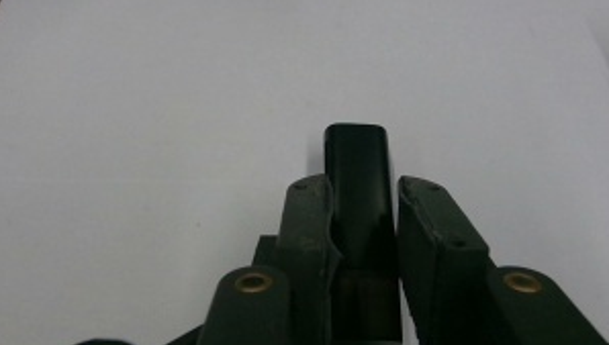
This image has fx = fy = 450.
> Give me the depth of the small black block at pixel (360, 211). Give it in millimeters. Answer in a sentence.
The estimated depth of the small black block at pixel (360, 211) from the camera is 93 mm.
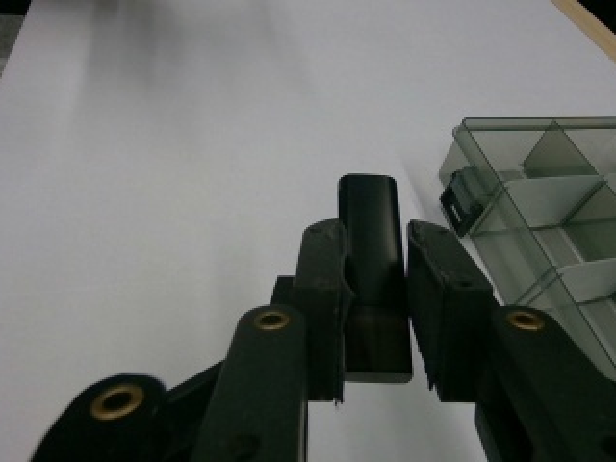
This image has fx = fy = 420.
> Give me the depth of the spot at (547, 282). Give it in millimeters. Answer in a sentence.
The estimated depth of the spot at (547, 282) from the camera is 166 mm.
